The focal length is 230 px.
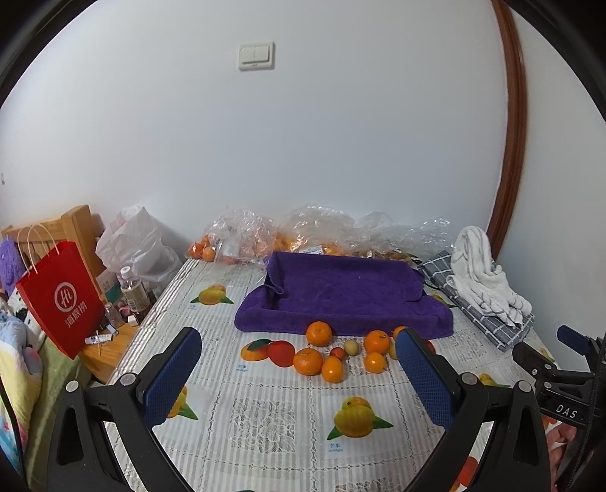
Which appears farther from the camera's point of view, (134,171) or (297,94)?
(134,171)

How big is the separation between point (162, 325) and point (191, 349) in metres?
0.340

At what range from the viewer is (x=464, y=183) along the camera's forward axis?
22.06 inches

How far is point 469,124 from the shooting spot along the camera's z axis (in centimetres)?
46.3

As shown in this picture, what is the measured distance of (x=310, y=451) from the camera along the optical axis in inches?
8.06

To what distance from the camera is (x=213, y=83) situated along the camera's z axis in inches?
17.38

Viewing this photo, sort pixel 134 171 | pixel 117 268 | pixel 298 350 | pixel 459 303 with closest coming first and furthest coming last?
pixel 298 350, pixel 459 303, pixel 117 268, pixel 134 171

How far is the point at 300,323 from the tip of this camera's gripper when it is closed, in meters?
0.248

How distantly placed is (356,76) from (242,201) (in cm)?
45.8

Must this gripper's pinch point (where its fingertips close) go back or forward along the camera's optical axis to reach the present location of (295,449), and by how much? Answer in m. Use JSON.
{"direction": "forward", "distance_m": 0.076}

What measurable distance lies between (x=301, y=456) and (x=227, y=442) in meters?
0.087

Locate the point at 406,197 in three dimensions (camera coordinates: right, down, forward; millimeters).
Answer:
(300, -183, 596)

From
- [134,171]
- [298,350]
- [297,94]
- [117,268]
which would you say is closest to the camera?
[298,350]

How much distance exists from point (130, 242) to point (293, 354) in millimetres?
490

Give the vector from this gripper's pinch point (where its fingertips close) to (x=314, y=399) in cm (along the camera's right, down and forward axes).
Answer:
(1.9, 14.8, 14.2)

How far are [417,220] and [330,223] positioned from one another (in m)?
0.280

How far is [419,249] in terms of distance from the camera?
1.875 feet

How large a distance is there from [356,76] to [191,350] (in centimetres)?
63.7

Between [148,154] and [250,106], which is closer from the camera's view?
[250,106]

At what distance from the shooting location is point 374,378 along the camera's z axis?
11.97 inches

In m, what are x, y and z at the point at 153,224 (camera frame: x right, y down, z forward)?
(-0.393, -0.103, 0.533)

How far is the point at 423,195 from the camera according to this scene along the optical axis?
59.0cm

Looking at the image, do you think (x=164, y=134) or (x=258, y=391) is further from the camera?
(x=164, y=134)

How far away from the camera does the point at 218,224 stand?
55.0 cm

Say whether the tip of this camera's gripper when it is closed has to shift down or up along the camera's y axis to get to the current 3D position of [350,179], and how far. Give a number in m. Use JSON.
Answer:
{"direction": "up", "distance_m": 0.253}

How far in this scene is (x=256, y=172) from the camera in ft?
1.884

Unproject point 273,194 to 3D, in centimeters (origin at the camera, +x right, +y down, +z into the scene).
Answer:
(-7.1, -18.1, 60.4)
